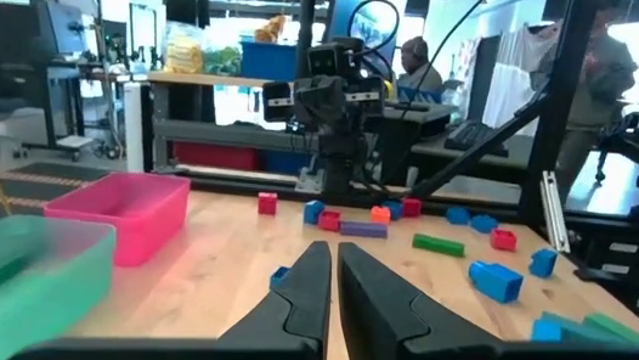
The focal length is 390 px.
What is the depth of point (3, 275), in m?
0.421
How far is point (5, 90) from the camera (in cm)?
341.1
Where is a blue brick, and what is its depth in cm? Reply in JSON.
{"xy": [314, 206], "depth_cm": 64.7}
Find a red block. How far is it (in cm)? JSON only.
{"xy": [503, 236], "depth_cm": 61.4}
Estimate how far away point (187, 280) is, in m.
0.463
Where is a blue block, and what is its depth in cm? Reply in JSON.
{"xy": [497, 280], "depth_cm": 46.4}
